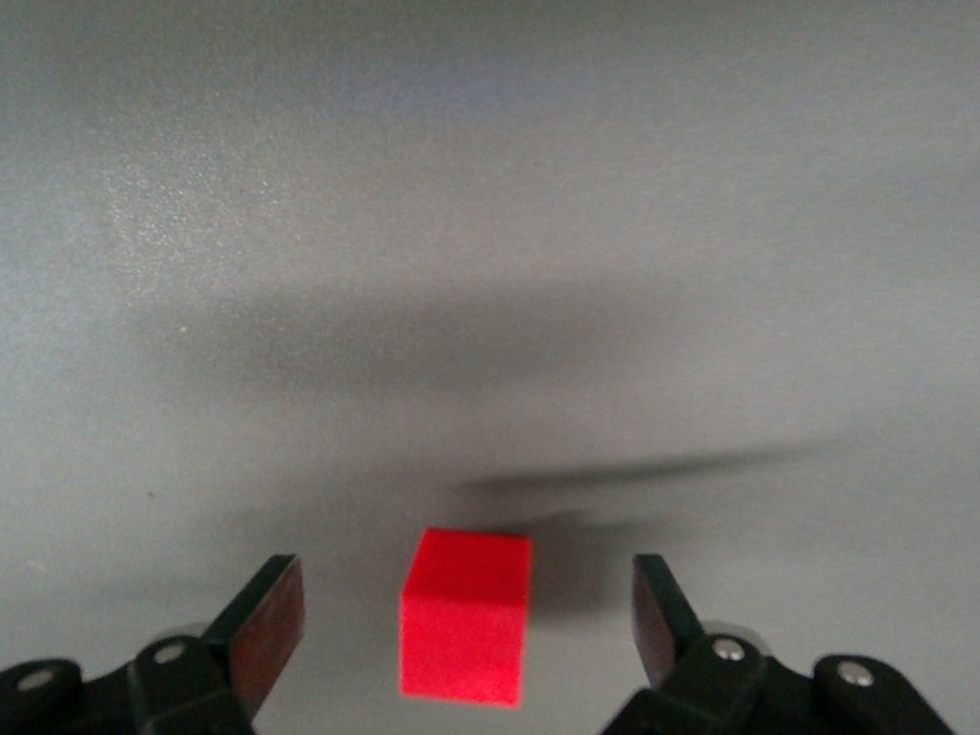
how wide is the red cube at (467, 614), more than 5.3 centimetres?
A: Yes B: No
B
